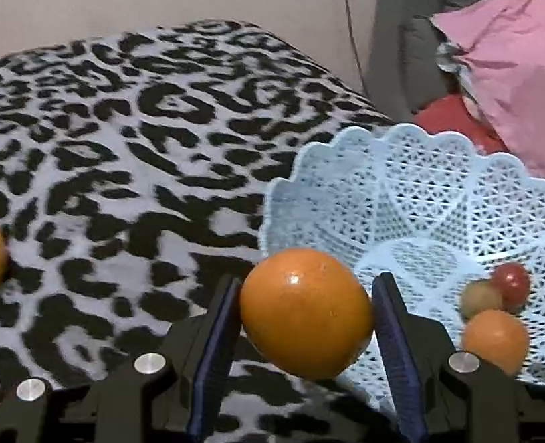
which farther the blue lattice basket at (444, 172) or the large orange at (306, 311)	the blue lattice basket
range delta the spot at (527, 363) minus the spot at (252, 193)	-10 cm
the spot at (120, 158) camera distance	30 cm
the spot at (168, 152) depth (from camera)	32 cm
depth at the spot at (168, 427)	7 cm
